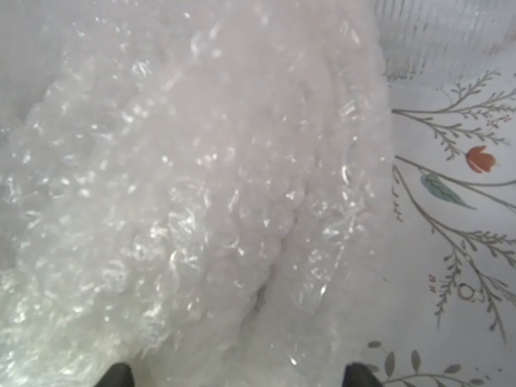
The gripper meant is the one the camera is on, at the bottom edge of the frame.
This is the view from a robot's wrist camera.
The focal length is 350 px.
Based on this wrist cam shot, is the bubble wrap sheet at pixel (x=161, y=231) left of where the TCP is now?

Yes.

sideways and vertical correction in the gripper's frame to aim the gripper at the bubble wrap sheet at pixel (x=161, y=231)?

0.9 in left and 1.3 in up.

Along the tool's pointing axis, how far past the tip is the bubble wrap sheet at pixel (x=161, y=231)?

0.8 in.

